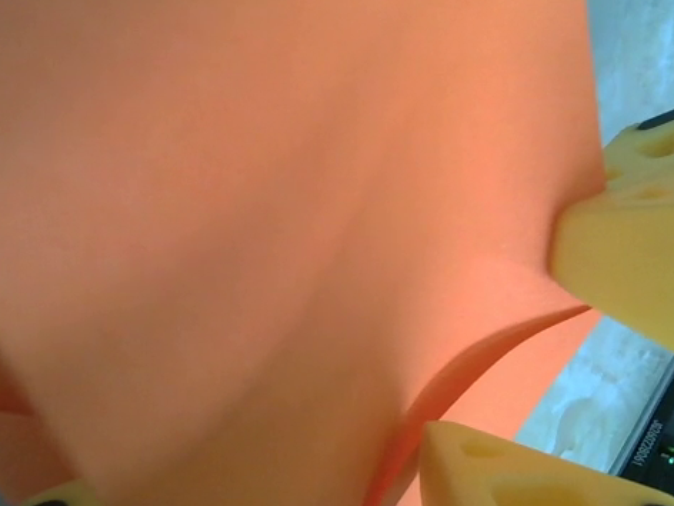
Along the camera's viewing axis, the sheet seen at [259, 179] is 6.1cm out.
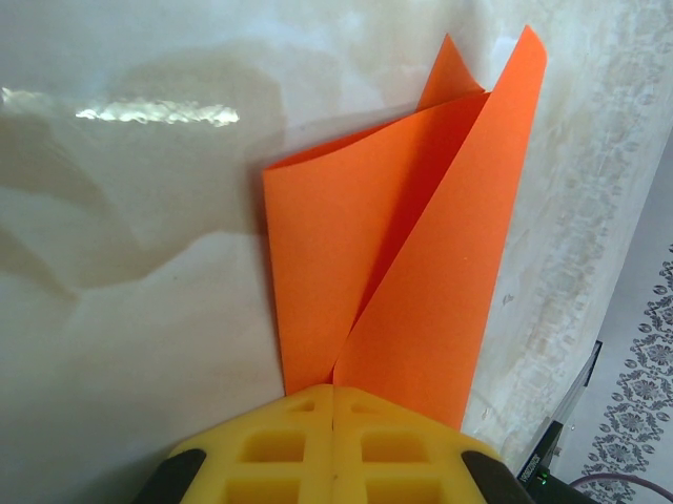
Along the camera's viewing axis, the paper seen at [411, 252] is 9.6cm out.
